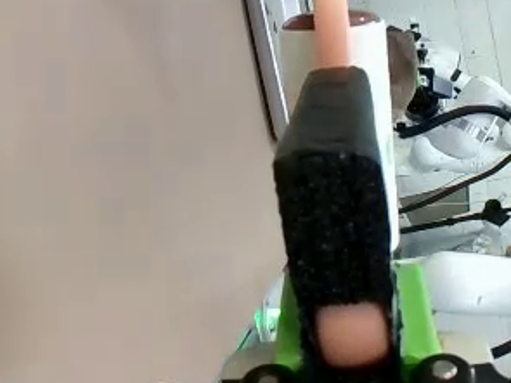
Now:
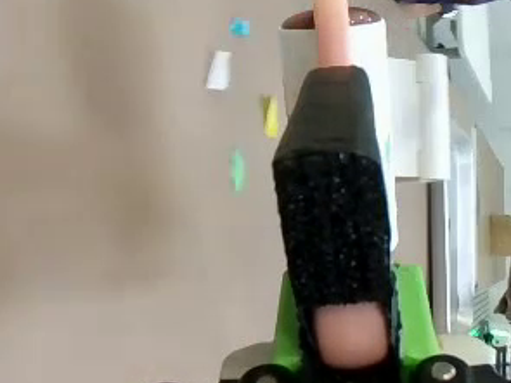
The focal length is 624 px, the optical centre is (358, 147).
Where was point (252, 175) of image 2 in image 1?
out of view
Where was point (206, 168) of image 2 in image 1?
out of view
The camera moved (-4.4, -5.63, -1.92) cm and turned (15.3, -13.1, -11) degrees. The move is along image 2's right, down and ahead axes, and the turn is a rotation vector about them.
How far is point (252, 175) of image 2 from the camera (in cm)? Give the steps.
In image 1: out of view, so can't triangulate
Depth by eye ≈ 39.1 cm
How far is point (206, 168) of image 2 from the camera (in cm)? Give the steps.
In image 1: out of view, so can't triangulate
Depth by eye ≈ 33.9 cm
